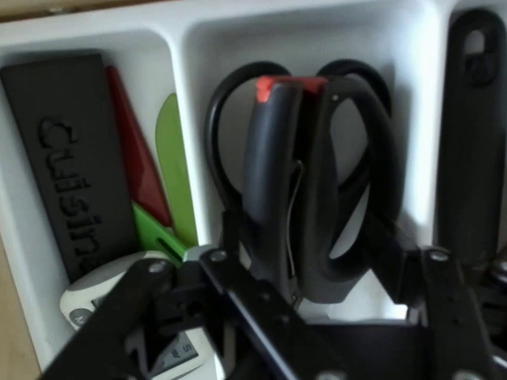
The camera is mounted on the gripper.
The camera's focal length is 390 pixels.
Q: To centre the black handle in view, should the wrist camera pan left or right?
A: right
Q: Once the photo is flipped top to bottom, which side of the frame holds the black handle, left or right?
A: right
